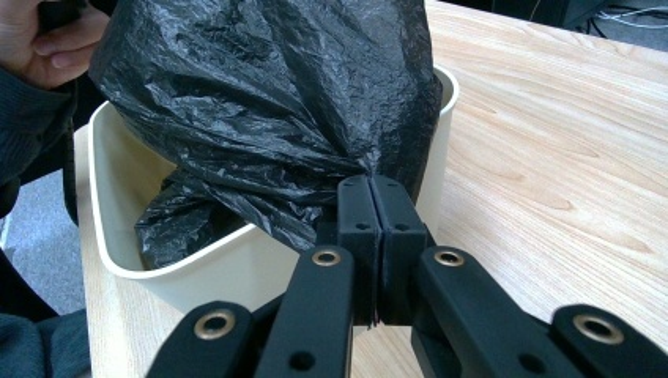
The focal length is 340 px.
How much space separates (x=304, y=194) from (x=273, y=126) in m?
0.03

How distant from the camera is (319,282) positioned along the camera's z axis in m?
0.07

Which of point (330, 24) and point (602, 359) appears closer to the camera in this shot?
point (602, 359)

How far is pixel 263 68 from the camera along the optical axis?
0.450 feet

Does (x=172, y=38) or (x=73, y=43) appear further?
(x=73, y=43)

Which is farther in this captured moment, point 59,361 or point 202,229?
point 59,361

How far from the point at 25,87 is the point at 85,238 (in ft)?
0.53

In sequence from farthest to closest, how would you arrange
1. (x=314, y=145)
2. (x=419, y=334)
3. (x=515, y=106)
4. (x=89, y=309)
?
1. (x=515, y=106)
2. (x=89, y=309)
3. (x=314, y=145)
4. (x=419, y=334)

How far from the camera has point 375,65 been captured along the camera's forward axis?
0.444 feet

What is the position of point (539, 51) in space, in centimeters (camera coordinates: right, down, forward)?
(24.7, -16.5, 40.7)

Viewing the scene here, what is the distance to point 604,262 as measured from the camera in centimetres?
22.3

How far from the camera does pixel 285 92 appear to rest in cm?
13.5

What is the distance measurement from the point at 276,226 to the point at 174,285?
47 millimetres

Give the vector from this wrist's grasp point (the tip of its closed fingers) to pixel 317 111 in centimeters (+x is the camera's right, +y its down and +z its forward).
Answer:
(-1.5, -3.6, 1.9)

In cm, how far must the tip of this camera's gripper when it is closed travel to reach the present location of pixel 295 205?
2.8

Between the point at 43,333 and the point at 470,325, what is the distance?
416 millimetres

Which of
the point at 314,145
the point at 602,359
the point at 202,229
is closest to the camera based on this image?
the point at 602,359

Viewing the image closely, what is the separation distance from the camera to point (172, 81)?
13.5 cm

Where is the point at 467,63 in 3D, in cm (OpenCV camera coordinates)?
(16.4, -15.3, 41.9)

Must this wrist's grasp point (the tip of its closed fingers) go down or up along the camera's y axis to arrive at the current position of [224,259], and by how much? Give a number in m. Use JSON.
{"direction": "down", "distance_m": 0.021}

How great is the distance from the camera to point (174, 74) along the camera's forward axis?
132 millimetres

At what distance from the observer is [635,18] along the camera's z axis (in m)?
1.51

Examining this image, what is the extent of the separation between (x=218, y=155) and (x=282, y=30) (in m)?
0.06

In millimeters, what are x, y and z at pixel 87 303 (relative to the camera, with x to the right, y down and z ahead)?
(-204, 95, 282)

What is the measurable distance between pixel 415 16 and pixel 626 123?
10.62 inches

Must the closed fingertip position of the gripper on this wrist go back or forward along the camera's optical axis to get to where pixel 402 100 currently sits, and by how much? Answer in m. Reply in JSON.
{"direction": "forward", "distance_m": 0.020}

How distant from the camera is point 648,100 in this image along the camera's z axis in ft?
1.04
